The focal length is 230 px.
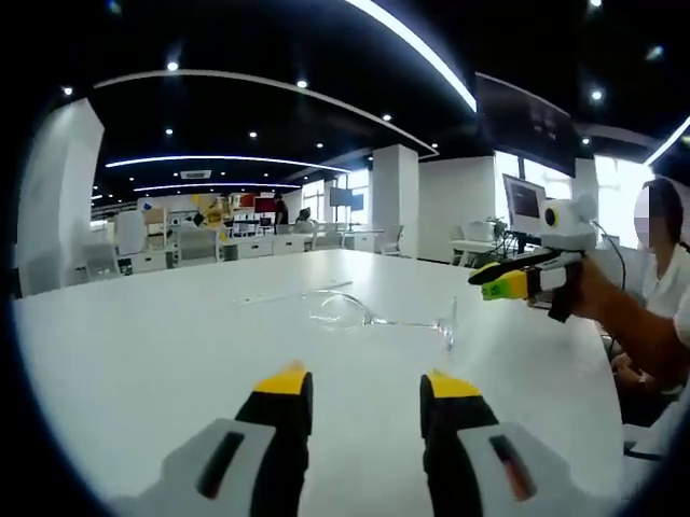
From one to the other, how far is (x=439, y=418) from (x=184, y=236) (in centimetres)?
229.1

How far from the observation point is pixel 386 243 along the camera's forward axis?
11.999 feet

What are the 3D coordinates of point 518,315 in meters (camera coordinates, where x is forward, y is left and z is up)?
(0.373, -0.315, -0.101)

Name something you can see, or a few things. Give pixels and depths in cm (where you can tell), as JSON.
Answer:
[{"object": "clear stemmed glass", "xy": [361, 313]}, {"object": "white table", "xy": [162, 344]}, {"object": "monitor", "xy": [525, 201], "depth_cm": 77.6}, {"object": "person", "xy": [647, 313]}]

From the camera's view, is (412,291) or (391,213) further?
(391,213)

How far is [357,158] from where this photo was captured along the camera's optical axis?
5318mm

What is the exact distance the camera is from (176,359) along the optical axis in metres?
0.20

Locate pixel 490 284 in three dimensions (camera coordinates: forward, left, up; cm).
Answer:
(21.2, -13.5, -2.1)

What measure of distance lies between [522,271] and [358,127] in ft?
14.11

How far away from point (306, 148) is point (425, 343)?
5208 millimetres

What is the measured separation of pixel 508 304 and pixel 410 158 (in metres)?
4.63

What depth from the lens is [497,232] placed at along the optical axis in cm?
251.9

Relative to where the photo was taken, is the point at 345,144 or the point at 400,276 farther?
the point at 345,144

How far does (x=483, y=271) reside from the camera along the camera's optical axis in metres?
0.27

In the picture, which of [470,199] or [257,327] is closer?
[257,327]

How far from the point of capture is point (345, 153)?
499.4 cm

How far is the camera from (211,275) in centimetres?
64.4

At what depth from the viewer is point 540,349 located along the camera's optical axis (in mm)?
242
